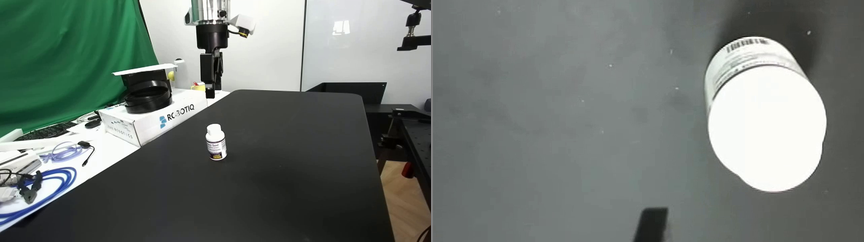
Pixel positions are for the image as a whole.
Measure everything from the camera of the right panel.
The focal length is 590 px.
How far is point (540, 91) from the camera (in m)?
0.341
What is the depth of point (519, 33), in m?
0.327
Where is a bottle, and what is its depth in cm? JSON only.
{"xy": [767, 123], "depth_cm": 26.2}
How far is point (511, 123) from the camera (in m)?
0.349
